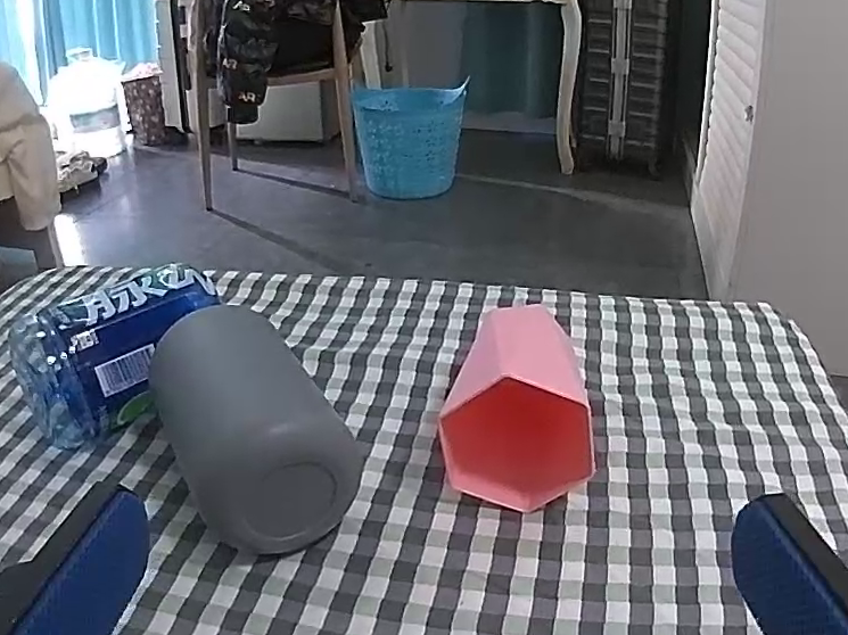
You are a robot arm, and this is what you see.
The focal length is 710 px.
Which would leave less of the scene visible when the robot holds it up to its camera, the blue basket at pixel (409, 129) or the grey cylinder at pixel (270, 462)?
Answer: the blue basket
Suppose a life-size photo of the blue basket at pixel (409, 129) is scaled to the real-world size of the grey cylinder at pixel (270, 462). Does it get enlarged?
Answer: no
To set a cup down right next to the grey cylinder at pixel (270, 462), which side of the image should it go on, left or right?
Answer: left
